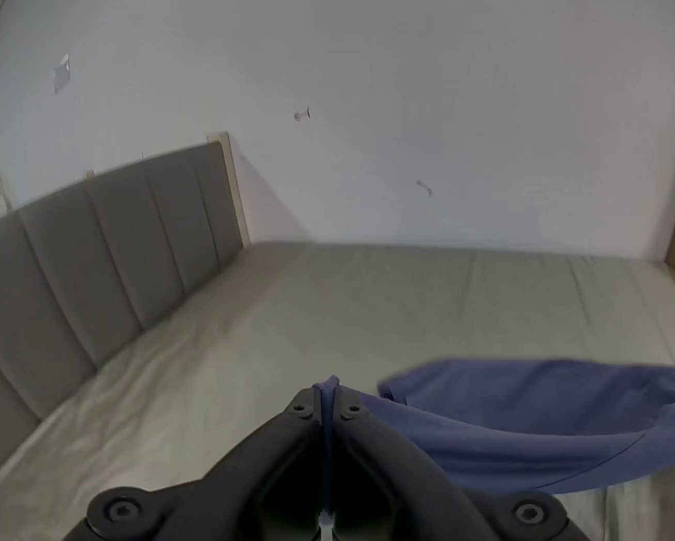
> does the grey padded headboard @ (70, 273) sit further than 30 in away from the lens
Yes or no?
No.
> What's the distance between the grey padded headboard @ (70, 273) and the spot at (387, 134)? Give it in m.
I'd say 0.791 m.
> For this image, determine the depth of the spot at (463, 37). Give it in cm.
About 52.9 cm from the camera.
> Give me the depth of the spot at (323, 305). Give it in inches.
23.5 in, roughly.
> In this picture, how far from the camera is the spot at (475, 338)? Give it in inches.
Roughly 18.2 in.
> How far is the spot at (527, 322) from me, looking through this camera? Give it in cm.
It's roughly 47.4 cm from the lens.
